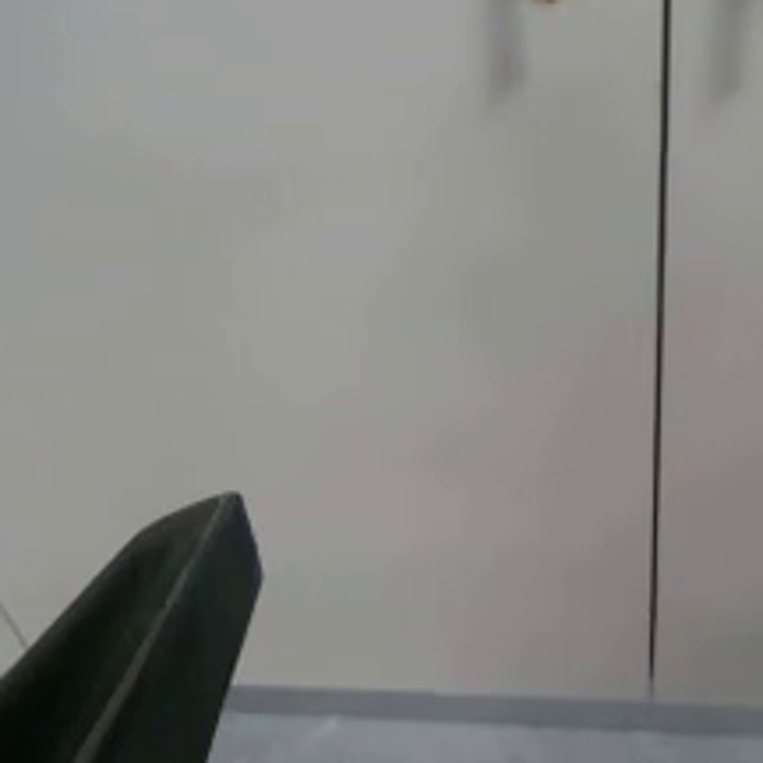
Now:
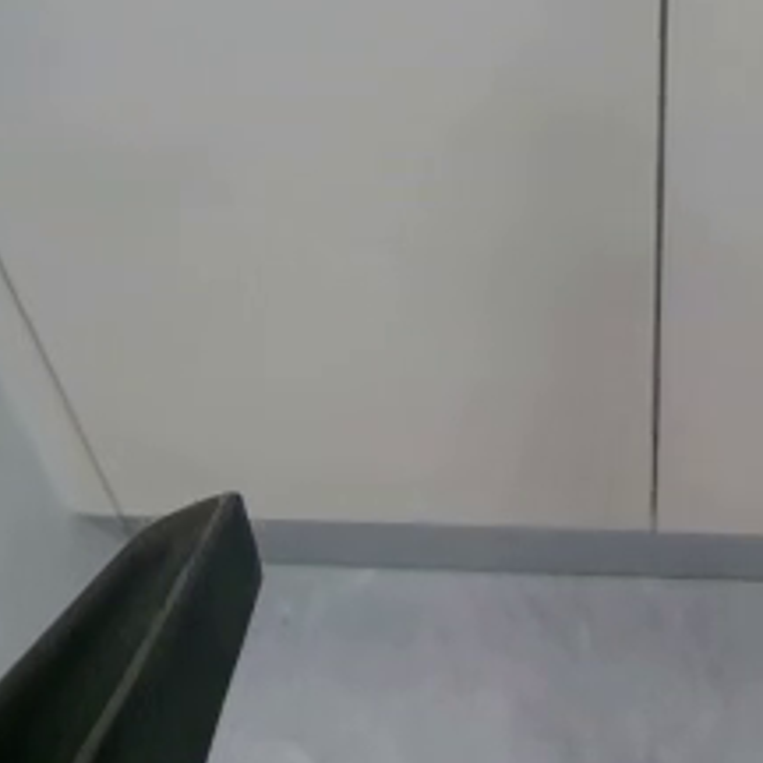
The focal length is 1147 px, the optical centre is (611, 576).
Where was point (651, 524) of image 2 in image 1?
[649, 693]
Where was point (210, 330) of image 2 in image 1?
[129, 500]
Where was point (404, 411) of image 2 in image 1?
[360, 583]
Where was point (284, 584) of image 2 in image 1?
[241, 732]
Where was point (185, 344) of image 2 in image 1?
[101, 514]
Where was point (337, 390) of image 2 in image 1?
[281, 562]
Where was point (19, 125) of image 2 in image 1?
out of view
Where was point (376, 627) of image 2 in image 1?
out of view
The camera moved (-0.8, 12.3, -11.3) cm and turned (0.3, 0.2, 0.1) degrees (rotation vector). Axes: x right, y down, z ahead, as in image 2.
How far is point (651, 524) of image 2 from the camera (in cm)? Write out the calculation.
Same point in image 1: (649, 693)
Lens distortion: small
Without the rotation = (649, 693) rotated by (-0.3, -0.2, -0.1) degrees = (645, 699)
Shift in y = 699 - 524 = 175 px
Pixels from centre = 699 - 576 = 123 px
Depth = (focal length × move down - pixels from centre × move ahead) / shift = (1147 × 12.3 - 123 × (-11.3)) / 175 = (14108.1 - (-1389.9)) / 175 = 15498 / 175 = 88.6 cm
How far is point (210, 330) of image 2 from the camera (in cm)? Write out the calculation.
Same point in image 1: (129, 500)
Lens distortion: small
Without the rotation = (129, 500) rotated by (-0.3, -0.2, -0.1) degrees = (124, 507)
Shift in y = 507 - 330 = 177 px
Pixels from centre = 507 - 576 = -69 px
Depth = (focal length × move down - pixels from centre × move ahead) / shift = (1147 × 12.3 - (-69) × (-11.3)) / 177 = (14108.1 - 779.7) / 177 = 13328.4 / 177 = 75.3 cm
